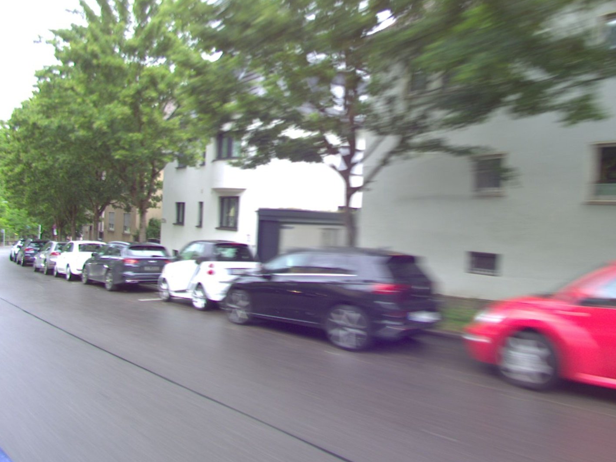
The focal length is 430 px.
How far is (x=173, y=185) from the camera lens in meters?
24.4

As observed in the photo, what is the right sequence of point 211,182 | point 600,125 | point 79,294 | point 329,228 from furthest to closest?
1. point 211,182
2. point 329,228
3. point 79,294
4. point 600,125

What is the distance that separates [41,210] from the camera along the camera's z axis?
132 ft

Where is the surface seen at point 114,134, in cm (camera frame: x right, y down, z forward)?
(-682, -332, 1558)

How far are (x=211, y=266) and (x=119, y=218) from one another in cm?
2719

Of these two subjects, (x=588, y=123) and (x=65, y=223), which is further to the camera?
(x=65, y=223)

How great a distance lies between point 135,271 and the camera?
12.6 metres

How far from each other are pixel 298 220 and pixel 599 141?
1007 cm

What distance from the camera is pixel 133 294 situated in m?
12.5

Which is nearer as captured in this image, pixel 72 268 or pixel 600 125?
pixel 600 125

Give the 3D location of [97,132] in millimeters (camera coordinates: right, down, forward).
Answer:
(-6850, -3110, 14406)

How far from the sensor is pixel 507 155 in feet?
36.0

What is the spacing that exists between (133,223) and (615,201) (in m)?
28.9

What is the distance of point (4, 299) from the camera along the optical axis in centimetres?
1078

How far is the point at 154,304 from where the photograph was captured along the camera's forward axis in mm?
10768

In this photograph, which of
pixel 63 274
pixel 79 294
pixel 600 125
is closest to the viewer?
pixel 600 125

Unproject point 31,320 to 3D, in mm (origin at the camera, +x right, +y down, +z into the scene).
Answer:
(-4841, 1532, 7813)

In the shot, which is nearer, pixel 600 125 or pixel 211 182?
pixel 600 125

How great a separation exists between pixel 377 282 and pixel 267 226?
493 inches

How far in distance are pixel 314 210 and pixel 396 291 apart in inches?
517

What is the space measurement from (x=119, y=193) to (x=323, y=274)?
62.1 ft

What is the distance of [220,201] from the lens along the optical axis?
2061 centimetres

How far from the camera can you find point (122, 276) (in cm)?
1261
